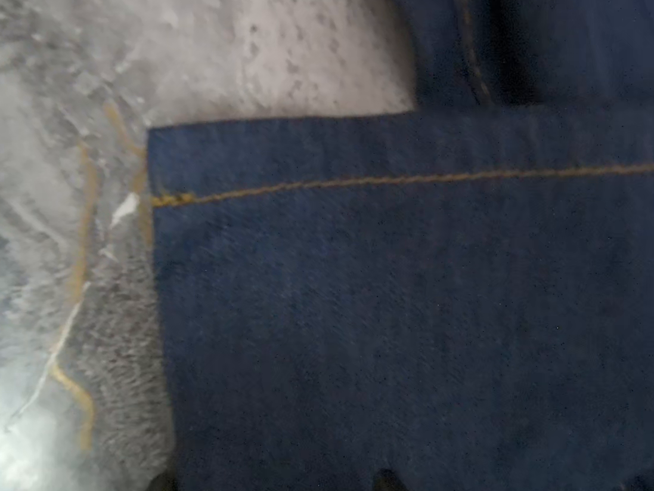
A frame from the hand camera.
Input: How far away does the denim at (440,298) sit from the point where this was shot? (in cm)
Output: I'd estimate 10 centimeters.
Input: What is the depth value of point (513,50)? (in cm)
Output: Depth: 11 centimeters.
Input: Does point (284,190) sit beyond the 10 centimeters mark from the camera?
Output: No
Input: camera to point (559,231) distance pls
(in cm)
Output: It's about 11 centimeters away.
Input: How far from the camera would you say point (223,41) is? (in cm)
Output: Somewhere near 9 centimeters.
